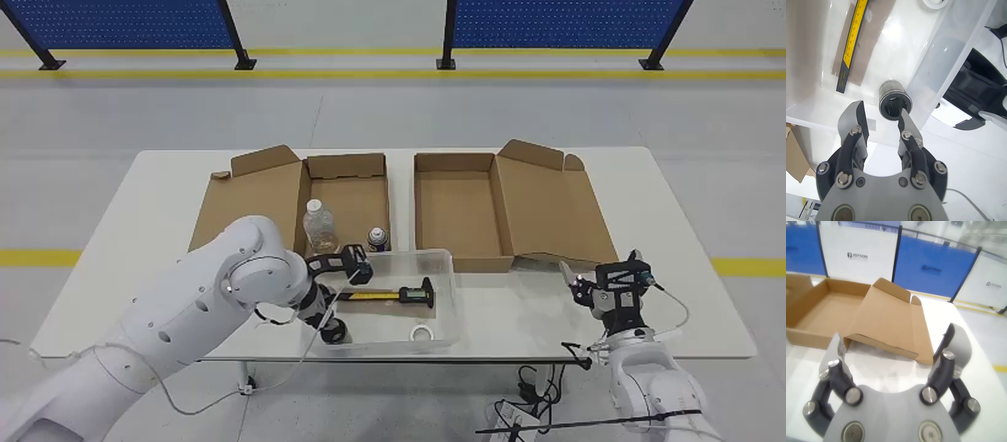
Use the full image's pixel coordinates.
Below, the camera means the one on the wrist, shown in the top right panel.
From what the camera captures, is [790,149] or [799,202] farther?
[799,202]

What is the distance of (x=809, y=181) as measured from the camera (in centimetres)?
33.9

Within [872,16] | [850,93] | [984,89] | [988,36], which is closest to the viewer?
[872,16]

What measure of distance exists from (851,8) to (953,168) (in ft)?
7.036

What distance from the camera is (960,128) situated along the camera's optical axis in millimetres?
817

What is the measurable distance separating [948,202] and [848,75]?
10.143 feet

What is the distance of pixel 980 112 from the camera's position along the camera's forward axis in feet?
2.087

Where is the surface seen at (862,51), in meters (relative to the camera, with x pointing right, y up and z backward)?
(-0.060, 0.105, -0.170)

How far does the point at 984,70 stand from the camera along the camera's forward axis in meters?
0.647

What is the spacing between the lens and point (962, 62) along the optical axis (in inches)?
4.42

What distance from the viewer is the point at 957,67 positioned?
0.115m

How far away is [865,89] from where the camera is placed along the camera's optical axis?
0.670 feet

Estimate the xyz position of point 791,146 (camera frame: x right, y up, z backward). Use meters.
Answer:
(-0.205, -0.071, -0.165)

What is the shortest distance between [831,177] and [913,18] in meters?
0.233

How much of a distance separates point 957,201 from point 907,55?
3157 millimetres

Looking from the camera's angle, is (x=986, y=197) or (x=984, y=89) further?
(x=986, y=197)

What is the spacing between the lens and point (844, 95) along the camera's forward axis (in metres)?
0.203

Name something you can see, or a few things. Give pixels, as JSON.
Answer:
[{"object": "metal linear bearing", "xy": [894, 99]}]
